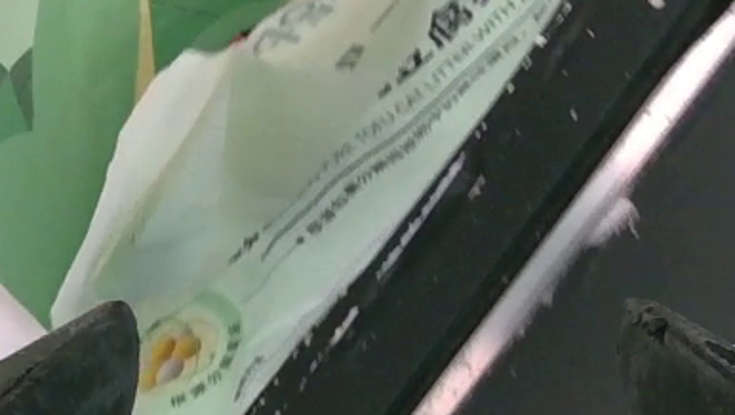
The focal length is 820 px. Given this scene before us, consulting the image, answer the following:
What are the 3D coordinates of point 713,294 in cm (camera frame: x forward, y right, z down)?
(26.2, 11.2, 2.8)

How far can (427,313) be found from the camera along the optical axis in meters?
0.290

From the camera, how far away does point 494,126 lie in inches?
11.01

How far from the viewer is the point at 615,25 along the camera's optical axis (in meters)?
0.267

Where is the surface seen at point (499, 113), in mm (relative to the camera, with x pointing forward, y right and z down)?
(279, 45, -32)

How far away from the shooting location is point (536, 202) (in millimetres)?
277

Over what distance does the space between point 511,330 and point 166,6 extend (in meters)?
0.156

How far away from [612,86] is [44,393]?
21.2cm

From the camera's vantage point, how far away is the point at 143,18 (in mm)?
260

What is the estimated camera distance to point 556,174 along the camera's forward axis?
0.275 meters

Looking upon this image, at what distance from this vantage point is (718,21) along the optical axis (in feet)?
0.846

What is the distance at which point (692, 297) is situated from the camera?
26.4 centimetres

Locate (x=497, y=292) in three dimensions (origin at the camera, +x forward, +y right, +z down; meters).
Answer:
(0.282, 0.045, 0.029)

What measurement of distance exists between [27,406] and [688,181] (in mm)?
219

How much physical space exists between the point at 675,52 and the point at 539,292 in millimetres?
90

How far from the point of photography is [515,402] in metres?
0.282

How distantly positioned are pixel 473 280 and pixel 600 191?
0.174 feet
